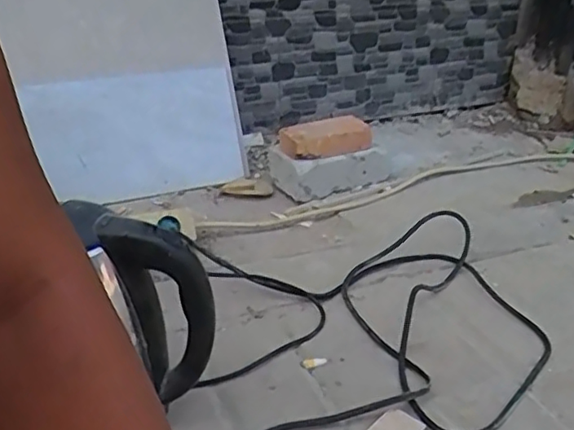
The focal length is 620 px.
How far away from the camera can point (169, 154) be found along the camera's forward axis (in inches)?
47.89

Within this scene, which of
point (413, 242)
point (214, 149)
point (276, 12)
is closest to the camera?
point (413, 242)

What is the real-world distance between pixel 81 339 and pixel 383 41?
55.24 inches

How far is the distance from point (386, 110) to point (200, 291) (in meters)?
1.15

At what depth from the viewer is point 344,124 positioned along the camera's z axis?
117.8 centimetres

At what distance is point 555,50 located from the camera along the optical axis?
1762 millimetres

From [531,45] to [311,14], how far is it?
0.74m

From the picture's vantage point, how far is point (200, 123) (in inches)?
48.95

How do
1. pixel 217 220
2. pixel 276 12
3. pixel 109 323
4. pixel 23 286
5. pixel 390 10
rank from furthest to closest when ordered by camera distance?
pixel 390 10, pixel 276 12, pixel 217 220, pixel 109 323, pixel 23 286

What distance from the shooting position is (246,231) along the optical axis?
1048 millimetres

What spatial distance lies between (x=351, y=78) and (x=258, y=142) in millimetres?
291

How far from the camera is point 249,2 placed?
1.33 metres

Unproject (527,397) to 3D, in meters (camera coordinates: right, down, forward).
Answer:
(0.263, 0.201, 0.674)

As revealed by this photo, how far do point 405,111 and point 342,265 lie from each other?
31.24 inches

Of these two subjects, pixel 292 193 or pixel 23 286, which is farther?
pixel 292 193

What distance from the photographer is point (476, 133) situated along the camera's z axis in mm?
1562

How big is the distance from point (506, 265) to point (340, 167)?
1.236 feet

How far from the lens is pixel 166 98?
1.24 metres

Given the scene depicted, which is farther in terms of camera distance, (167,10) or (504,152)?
(504,152)

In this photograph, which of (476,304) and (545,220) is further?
(545,220)

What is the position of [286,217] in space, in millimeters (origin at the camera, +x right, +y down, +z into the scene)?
(-1, 5, 1101)

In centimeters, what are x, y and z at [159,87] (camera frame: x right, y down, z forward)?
(-25.8, -25.8, 124.5)

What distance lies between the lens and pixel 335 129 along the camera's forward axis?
3.805ft
